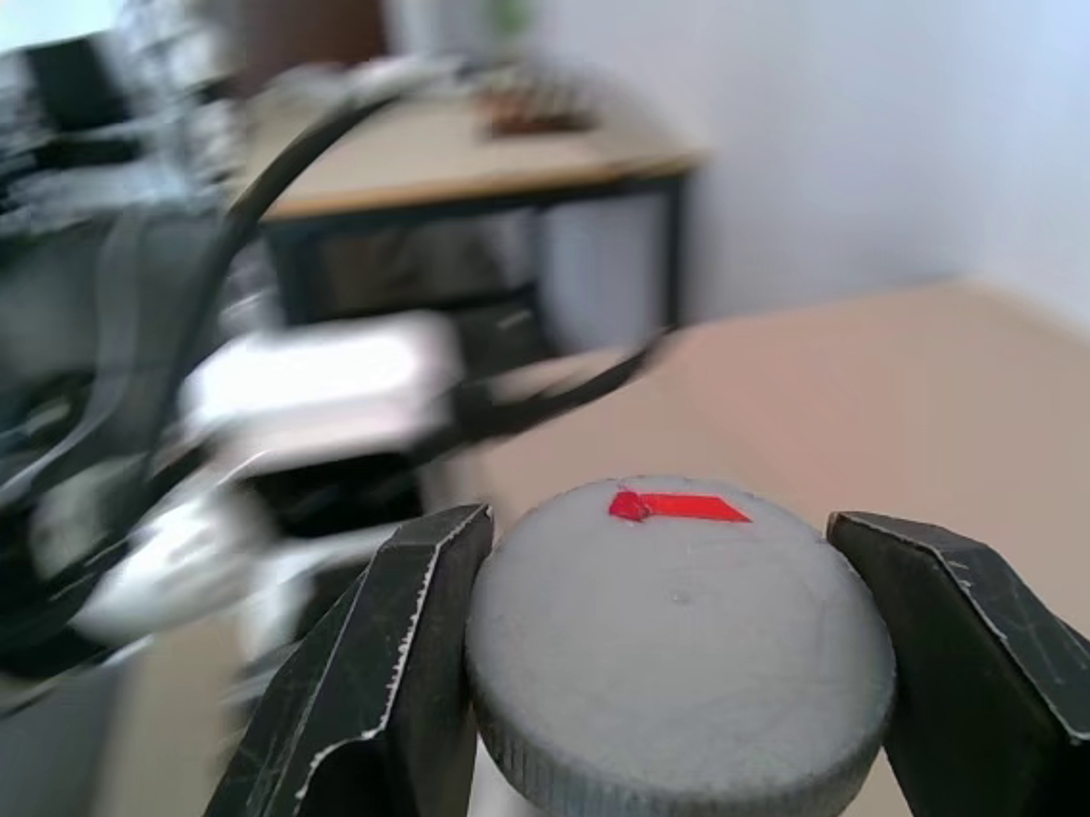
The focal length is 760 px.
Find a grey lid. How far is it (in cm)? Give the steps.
Location: (681, 677)
Opposite edges: (467, 634), (888, 704)
Size in the image = √((888 - 467)² + (704 - 634)²) = 427 px
True size ≈ 4.4 cm
Distance from the camera = focal length × true size / size in the image = 760 × 4.4 / 427 = 7.8 cm
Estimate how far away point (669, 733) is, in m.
0.072
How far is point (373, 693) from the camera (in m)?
0.061
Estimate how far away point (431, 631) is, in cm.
7.2
